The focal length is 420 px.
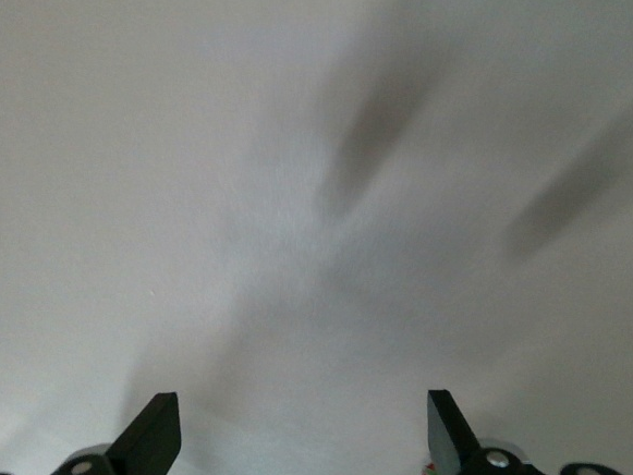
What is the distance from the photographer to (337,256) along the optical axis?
0.200 metres

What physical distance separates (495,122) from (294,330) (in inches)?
5.77

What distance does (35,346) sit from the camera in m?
0.330

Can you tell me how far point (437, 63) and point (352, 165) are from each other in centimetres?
5.1

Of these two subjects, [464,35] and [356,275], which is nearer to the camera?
[464,35]

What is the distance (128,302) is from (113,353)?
0.060 m

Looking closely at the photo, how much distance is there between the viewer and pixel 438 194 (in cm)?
17.2

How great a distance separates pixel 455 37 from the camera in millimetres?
143

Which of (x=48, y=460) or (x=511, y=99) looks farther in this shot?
(x=48, y=460)

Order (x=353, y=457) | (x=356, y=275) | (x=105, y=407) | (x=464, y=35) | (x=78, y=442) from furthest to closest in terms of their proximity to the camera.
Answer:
(x=78, y=442) → (x=105, y=407) → (x=353, y=457) → (x=356, y=275) → (x=464, y=35)

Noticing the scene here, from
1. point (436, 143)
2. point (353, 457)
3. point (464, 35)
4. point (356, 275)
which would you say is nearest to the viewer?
point (464, 35)

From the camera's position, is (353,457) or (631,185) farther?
(353,457)

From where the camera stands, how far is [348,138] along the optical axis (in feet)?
0.566

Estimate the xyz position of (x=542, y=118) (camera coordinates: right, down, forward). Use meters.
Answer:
(0.080, -0.042, 0.147)

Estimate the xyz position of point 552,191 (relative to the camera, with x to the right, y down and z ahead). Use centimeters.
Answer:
(9.0, -1.8, 15.7)

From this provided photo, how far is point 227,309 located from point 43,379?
0.223 meters

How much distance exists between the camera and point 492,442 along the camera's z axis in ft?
0.753

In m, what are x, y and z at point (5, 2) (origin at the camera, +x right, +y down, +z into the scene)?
(-0.134, -0.101, 0.188)

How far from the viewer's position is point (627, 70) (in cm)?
13.2

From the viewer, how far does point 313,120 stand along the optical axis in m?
0.173

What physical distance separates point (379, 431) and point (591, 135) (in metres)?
0.200

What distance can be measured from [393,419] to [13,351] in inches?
12.12

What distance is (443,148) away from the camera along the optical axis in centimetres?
16.3
